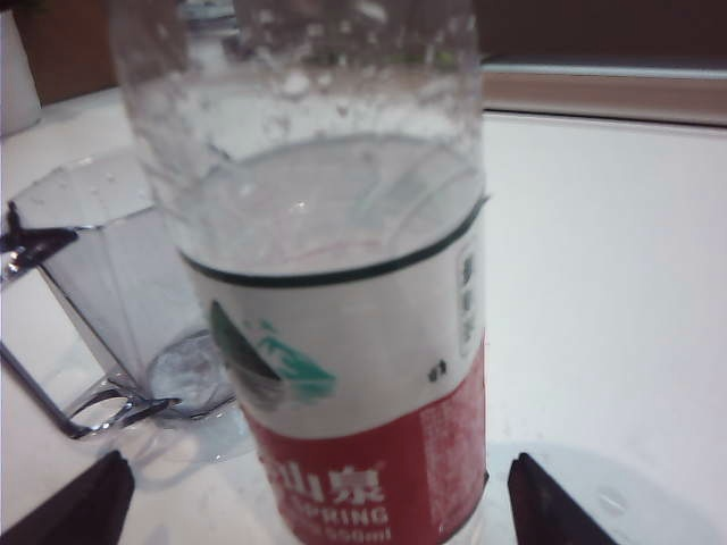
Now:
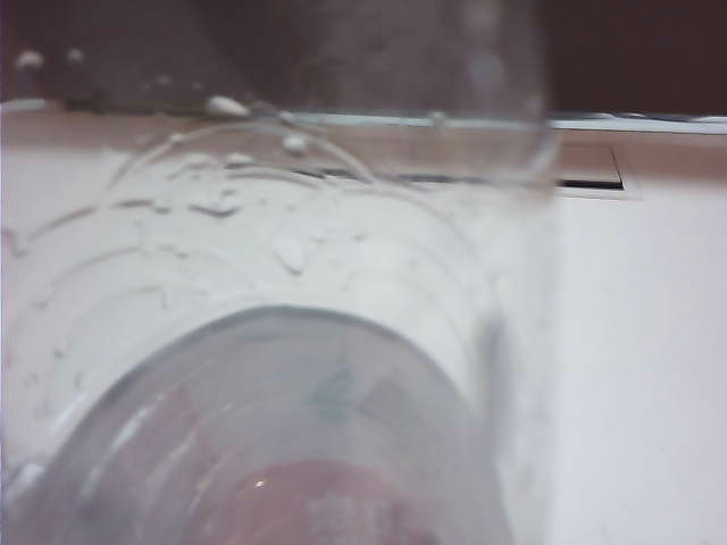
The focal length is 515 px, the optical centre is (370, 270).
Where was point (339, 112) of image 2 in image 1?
[565, 63]
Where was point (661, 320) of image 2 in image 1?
out of view
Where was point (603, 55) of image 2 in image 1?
out of view
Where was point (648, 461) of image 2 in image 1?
out of view
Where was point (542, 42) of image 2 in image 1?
out of view
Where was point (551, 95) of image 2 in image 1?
out of view
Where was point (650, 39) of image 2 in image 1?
out of view
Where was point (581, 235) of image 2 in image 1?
out of view
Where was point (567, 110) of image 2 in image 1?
out of view
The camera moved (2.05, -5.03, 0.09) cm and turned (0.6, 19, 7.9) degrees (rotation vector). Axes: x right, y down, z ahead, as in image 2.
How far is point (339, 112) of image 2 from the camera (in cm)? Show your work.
In image 1: (565, 63)
Lens distortion: small
Without the rotation = (565, 63) rotated by (-0.6, -19, -7.9) degrees = (358, 69)
Parallax in y = 69 - 112 = -43 px
Pixels from centre = 69 - 270 = -201 px
Depth = (focal length * move down - pixels from centre * move ahead) / parallax = (515 * (-5.03) - (-201) * 0.09) / (-43) = (-2590.45 - (-18.09)) / (-43) = -2572.36 / (-43) = 59.8 cm
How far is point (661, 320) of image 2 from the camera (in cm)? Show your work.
In image 1: out of view, so can't triangulate
Depth ~ 30.9 cm
